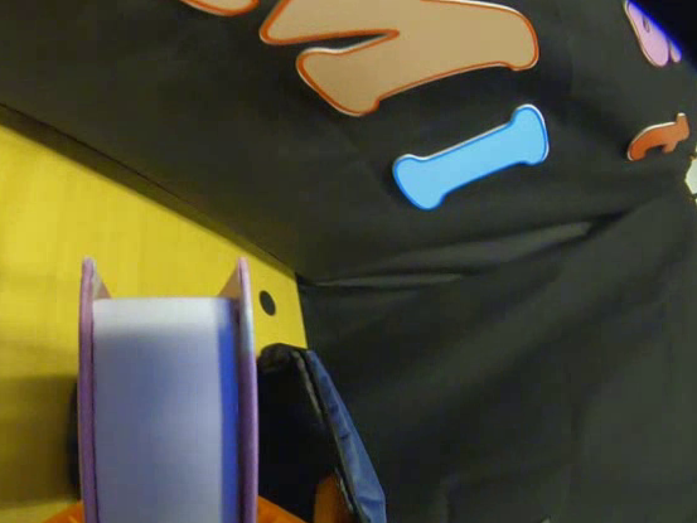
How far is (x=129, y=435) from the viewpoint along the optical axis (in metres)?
0.06

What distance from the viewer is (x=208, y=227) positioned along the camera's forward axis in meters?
0.67

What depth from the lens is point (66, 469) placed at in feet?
0.88

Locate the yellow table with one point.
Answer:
[27, 237]

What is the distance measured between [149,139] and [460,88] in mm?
397

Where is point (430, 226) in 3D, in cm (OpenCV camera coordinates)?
(15.3, -7.4, 73.0)

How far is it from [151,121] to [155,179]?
12.7 centimetres

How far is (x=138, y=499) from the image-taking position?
59mm

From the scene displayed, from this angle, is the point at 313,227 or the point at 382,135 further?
the point at 313,227

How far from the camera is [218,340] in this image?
8.1cm

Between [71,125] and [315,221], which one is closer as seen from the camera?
[71,125]

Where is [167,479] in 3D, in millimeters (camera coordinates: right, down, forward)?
(-33, 50, 63)

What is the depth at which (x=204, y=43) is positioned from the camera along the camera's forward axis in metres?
0.33

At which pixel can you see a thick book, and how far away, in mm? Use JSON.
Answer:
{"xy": [168, 426], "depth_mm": 68}

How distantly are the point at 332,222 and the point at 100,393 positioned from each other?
2.086 ft

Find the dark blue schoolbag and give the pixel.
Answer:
(352, 451)

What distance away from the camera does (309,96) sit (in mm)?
431

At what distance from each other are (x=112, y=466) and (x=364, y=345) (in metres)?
0.90

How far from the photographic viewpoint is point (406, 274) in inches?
35.03

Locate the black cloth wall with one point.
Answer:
(506,363)

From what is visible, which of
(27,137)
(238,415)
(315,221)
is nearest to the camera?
(238,415)
